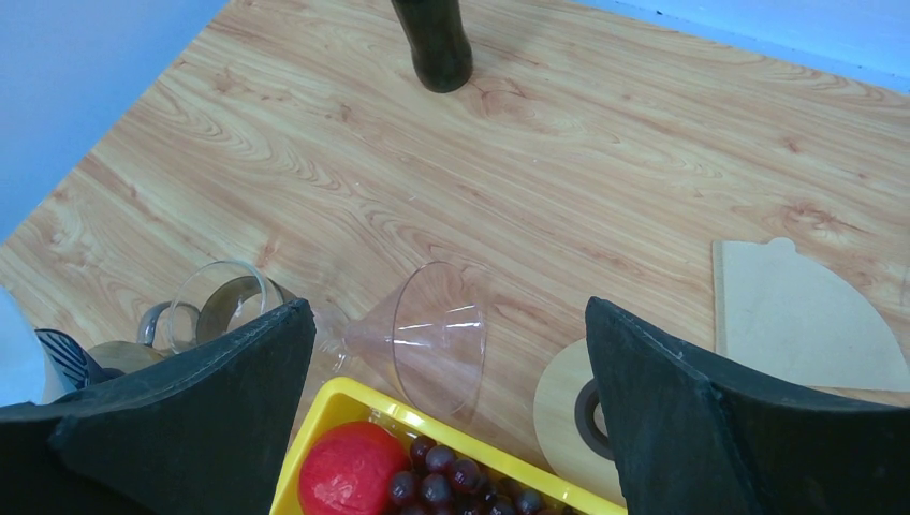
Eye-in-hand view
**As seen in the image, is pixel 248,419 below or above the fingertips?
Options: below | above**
below

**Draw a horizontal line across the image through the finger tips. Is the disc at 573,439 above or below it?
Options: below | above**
below

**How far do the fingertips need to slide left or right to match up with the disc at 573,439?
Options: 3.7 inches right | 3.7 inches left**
3.7 inches right

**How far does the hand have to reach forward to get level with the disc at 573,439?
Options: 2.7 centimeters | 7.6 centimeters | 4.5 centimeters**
2.7 centimeters

